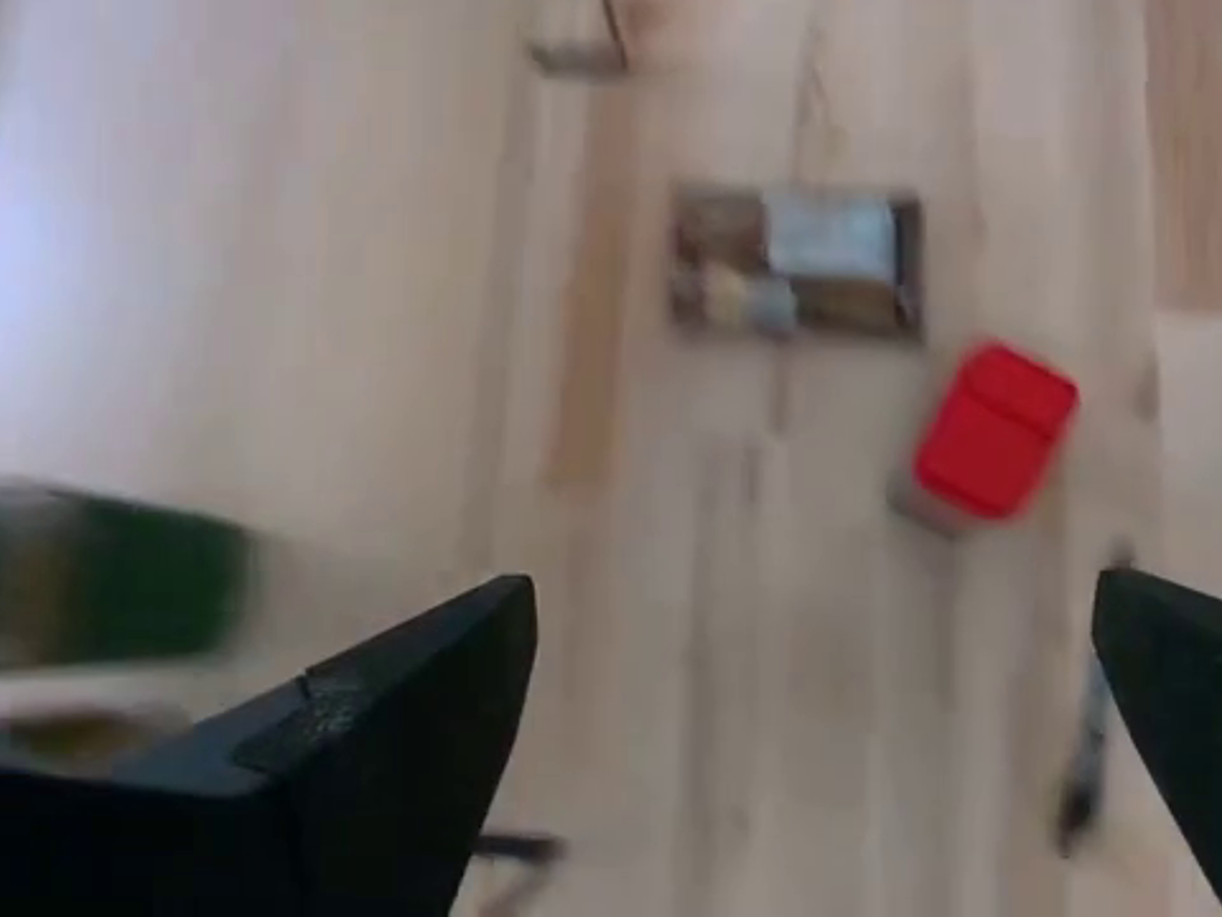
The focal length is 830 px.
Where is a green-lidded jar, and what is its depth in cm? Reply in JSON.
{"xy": [98, 584], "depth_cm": 31.3}
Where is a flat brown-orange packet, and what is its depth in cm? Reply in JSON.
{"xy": [798, 263], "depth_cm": 40.9}
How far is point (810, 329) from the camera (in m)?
0.410
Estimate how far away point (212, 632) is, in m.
0.386
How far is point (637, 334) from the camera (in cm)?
41.8
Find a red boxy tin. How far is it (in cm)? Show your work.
Position in the image: (994, 431)
Endpoints: (954, 510), (1034, 359)
Size in the image = √((1034 − 954)² + (510 − 359)²) = 171 px
Actual size ≈ 6.9 cm
Distance = focal length × actual size / size in the image = 830 × 6.9 / 171 = 33.5 cm
